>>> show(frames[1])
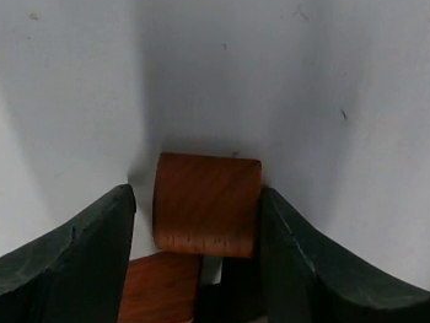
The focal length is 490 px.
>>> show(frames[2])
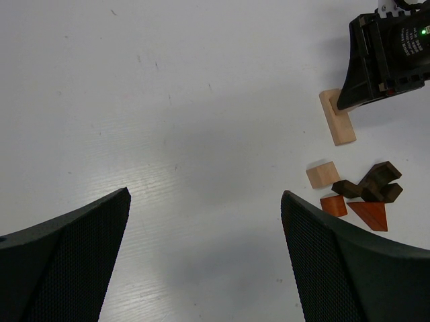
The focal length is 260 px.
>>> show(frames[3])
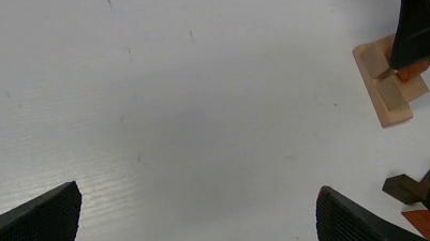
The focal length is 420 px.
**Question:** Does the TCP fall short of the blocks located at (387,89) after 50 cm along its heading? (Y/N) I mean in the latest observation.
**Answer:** N

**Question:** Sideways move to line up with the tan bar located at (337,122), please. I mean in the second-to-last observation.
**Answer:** 19.5 cm right, roughly.

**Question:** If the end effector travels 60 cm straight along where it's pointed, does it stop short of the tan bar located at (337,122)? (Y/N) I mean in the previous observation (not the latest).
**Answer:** N

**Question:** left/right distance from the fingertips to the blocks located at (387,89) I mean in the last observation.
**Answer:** Probably 17.7 cm right.

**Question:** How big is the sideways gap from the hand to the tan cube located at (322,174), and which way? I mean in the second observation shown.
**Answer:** Best guess: 15.7 cm right.

